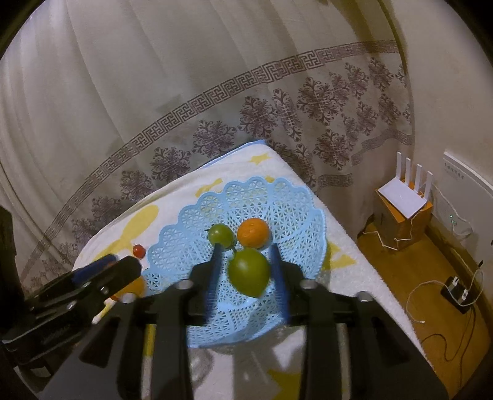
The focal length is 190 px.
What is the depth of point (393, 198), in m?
0.649
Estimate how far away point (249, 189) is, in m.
0.262
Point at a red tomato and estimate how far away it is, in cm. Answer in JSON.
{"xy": [139, 251], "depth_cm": 33.0}
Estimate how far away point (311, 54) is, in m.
0.350
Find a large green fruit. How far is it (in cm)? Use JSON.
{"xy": [249, 271], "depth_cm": 11.1}
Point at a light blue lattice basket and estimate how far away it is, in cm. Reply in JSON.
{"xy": [191, 228], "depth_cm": 26.9}
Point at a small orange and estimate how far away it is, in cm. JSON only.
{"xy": [253, 232], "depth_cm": 21.5}
